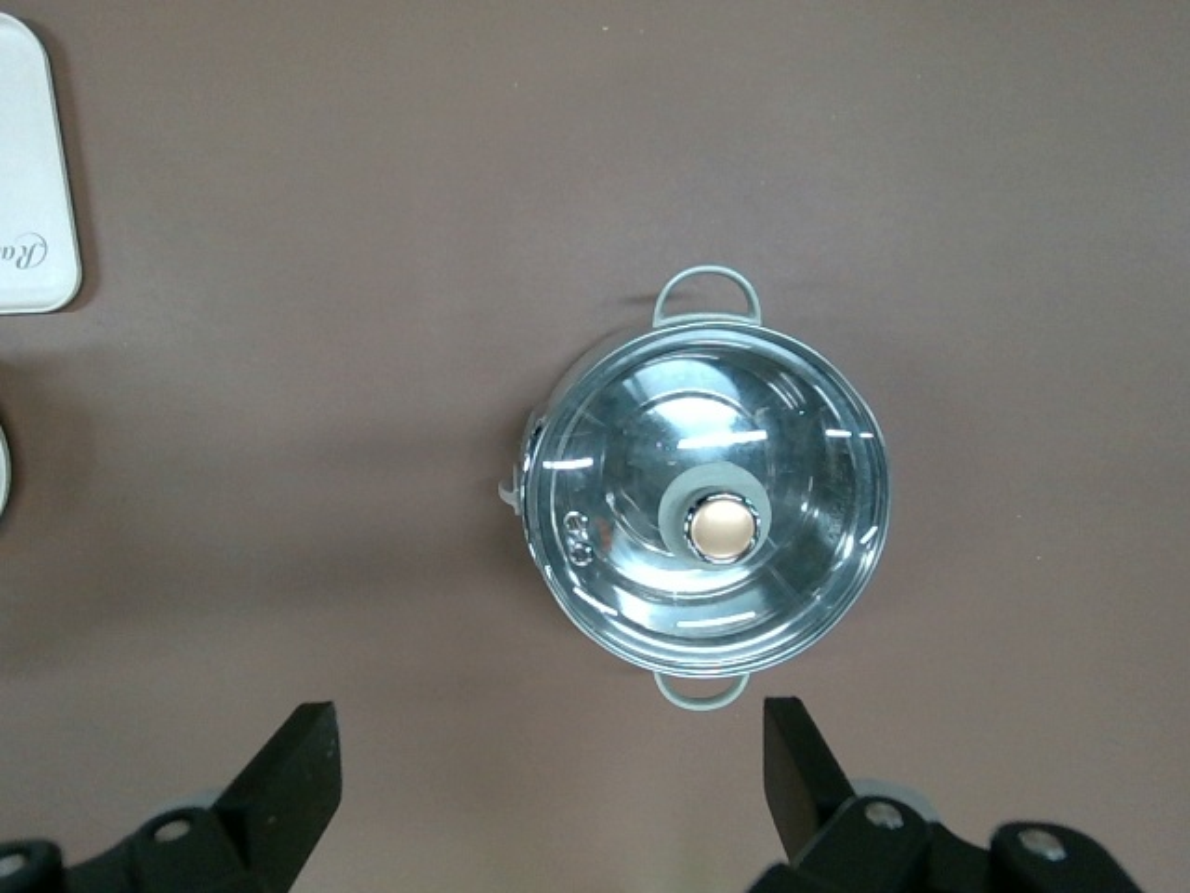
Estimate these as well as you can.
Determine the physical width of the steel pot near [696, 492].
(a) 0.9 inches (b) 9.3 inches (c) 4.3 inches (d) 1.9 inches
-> b
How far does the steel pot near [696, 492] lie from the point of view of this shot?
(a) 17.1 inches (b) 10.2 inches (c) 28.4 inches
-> a
